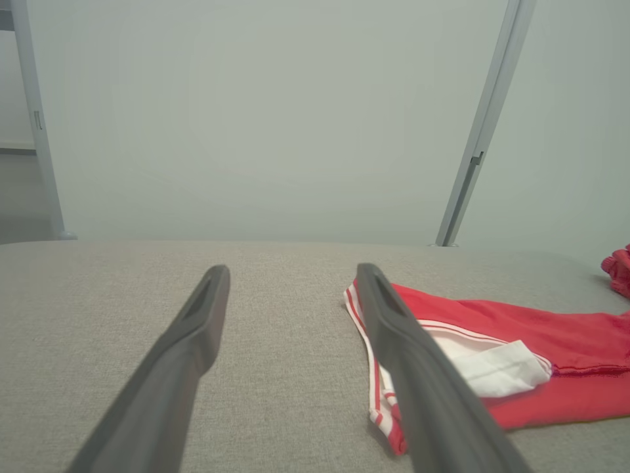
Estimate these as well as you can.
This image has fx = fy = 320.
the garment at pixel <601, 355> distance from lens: 31.7 centimeters
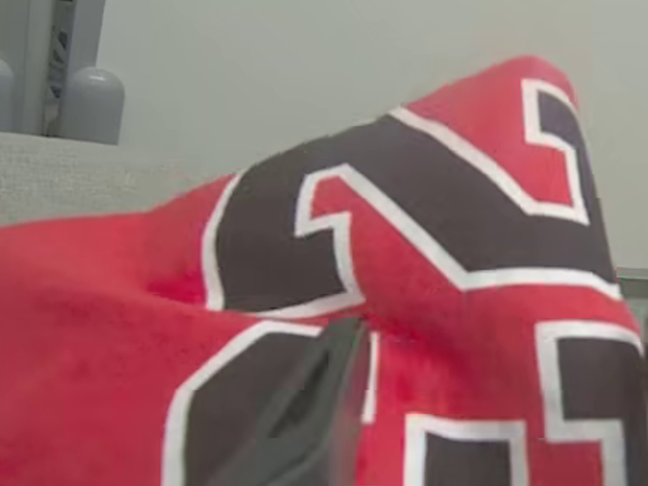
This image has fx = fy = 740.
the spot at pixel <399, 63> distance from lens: 64.3 centimeters
